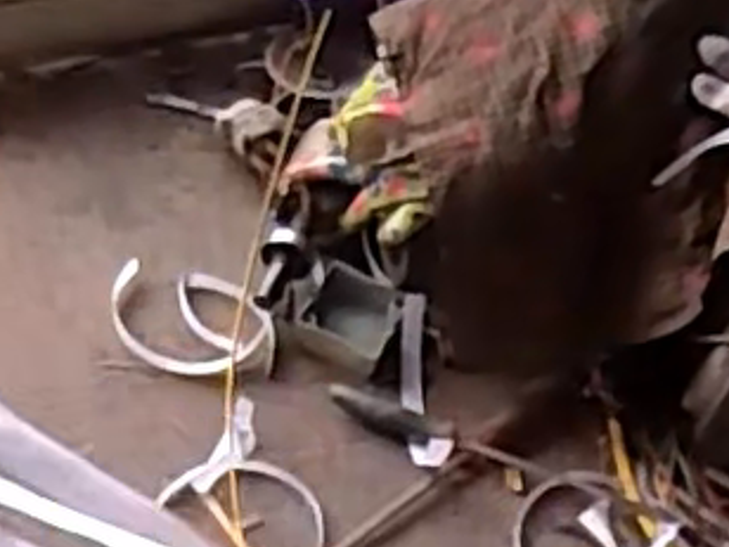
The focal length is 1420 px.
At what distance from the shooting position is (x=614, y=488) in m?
1.075

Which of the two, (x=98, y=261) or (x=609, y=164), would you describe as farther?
(x=98, y=261)

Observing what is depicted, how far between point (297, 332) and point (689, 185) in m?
0.324

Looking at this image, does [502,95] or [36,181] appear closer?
[502,95]

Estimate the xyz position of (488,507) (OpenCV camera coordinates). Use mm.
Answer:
(93, 176, 1073)

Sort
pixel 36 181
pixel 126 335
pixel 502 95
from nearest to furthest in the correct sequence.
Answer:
pixel 502 95 < pixel 126 335 < pixel 36 181

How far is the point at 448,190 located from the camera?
1.034 m

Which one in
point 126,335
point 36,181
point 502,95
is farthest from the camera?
point 36,181

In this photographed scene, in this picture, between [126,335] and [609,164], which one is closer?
[609,164]

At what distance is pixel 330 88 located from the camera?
126.7 cm

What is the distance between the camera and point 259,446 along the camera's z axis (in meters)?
1.063

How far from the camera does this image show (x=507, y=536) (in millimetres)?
1065

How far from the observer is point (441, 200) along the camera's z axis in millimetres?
1020

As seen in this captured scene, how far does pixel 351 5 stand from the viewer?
1.256 meters

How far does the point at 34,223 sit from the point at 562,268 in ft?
1.492

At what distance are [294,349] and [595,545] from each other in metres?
0.276

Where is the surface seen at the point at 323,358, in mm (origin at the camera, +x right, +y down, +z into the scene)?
(-33, 67, 1122)

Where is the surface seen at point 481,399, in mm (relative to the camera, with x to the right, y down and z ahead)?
(91, 98, 1116)

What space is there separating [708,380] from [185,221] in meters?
0.449

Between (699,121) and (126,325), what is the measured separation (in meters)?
0.462

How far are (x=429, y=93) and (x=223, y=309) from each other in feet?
0.830

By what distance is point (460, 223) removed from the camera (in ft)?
3.478

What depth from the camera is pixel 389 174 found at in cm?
104.1
